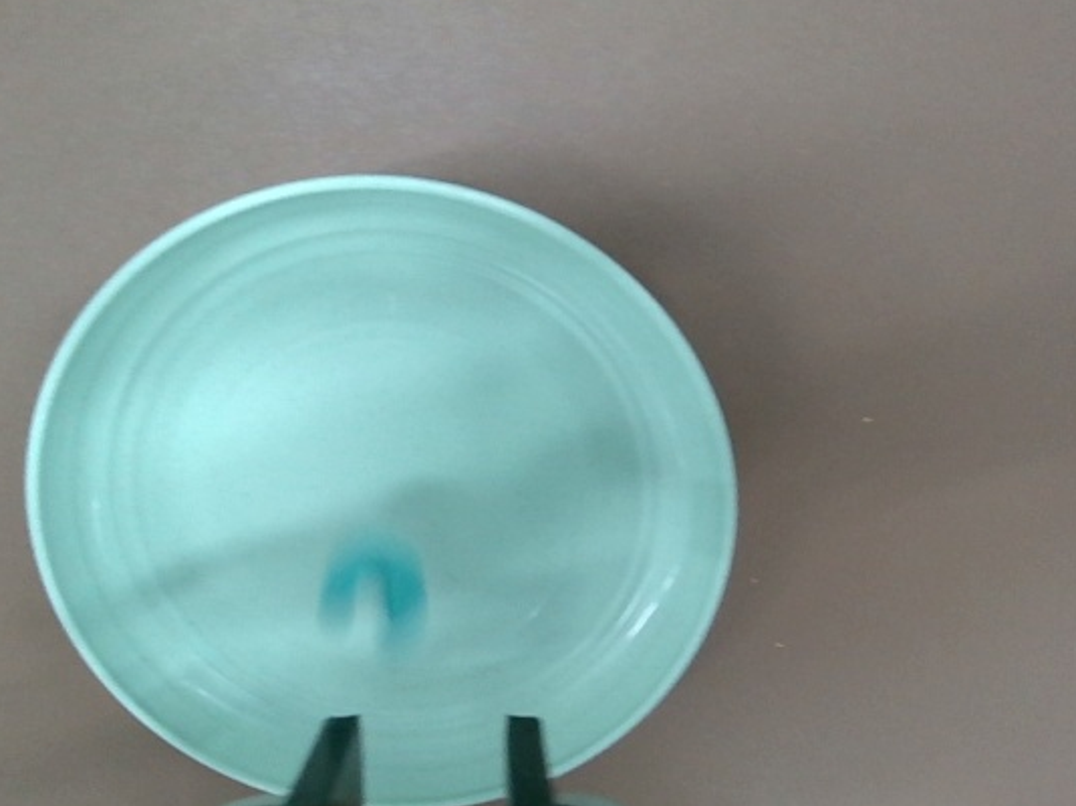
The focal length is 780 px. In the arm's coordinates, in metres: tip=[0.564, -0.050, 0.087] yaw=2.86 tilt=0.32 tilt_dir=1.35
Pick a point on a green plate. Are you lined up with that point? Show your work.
Green plate: at (234, 377)
Going straight down, the gripper lands at: (439, 556)
Offset right in the image ≈ -0.057 m
Offset up in the image ≈ 0.059 m
Image right, in the arm's axes = (cos(yaw), sin(yaw)) = (cos(2.86), sin(2.86)) = (-0.961, 0.278)
Image up, in the arm's axes = (-sin(yaw), cos(yaw)) = (-0.278, -0.961)
Move = offset right · image right + offset up · image up = -0.057 · (-0.961, 0.278) + 0.059 · (-0.278, -0.961) = (0.038, -0.073) m
Goal = tip + move = (0.564, -0.050) + (0.038, -0.073) = (0.602, -0.123) m
Length of the move = √(0.038² + (-0.073)²) = 0.082 m
Lined up (within 0.02 m)? 0.082 ≥ 0.02, so no
